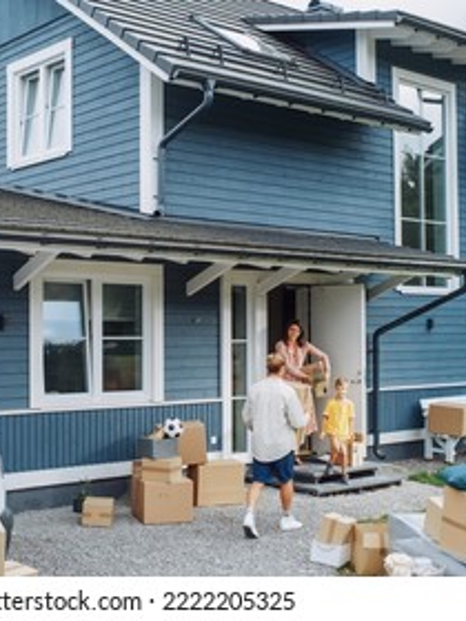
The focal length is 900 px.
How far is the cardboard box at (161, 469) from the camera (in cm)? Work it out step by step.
Opposite edges: (139, 470), (184, 468)
Real size ≈ 37.8 cm
Size in the image = √((184 − 139)² + (470 − 468)²) = 45 px
Distance = focal length × real size ÷ size in the image = 900 × 37.8 ÷ 45 = 756.0 cm
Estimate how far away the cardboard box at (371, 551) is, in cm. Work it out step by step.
Opposite edges: (371, 520), (367, 576)
Real size ≈ 35.8 cm
Size in the image = √((371 − 367)² + (576 − 520)²) = 56 px
Distance = focal length × real size ÷ size in the image = 900 × 35.8 ÷ 56 = 575.4 cm
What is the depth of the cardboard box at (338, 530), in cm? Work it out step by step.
Opposite edges: (318, 527), (351, 535)
Real size ≈ 23.3 cm
Size in the image = √((351 − 318)² + (535 − 527)²) = 34 px
Distance = focal length × real size ÷ size in the image = 900 × 23.3 ÷ 34 = 616.8 cm
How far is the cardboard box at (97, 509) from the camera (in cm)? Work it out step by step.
Opposite edges: (80, 512), (114, 512)
Real size ≈ 27.0 cm
Size in the image = 114 − 80 = 34 px
Distance = focal length × real size ÷ size in the image = 900 × 27.0 ÷ 34 = 714.7 cm
